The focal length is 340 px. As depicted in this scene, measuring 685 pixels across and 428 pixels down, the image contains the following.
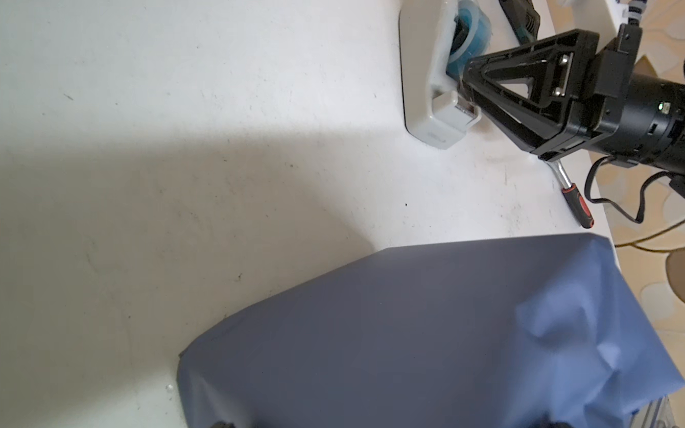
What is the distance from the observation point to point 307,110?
0.23 meters

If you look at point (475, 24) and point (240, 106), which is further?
point (475, 24)

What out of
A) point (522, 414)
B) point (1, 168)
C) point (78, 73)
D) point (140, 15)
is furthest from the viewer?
point (140, 15)

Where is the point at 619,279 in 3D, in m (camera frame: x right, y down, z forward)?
(0.098, 0.021, 0.106)

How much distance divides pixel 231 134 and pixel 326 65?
0.288 ft

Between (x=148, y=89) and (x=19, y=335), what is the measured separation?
108 millimetres

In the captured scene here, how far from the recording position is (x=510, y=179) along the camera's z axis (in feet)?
1.17

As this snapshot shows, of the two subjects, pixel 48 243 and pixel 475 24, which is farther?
pixel 475 24

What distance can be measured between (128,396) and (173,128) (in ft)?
0.37

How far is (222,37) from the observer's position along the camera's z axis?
21.0cm

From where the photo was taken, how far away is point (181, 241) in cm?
17.3

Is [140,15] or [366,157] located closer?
[140,15]

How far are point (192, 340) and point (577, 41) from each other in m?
0.29

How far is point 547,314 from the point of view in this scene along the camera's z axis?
8.9 cm

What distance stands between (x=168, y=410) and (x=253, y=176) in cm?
11.1

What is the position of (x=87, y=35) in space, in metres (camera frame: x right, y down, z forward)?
(-0.109, -0.072, 0.175)

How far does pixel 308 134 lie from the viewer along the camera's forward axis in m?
0.23

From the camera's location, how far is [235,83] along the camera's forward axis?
0.21m

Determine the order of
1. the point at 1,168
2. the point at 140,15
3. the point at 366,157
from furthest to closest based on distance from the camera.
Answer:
1. the point at 366,157
2. the point at 140,15
3. the point at 1,168

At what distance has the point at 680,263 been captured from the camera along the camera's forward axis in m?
0.49

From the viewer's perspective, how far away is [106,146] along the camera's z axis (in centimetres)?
16.7

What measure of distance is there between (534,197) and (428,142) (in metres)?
0.18

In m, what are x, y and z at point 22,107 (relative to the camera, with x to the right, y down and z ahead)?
(-0.121, -0.037, 0.157)
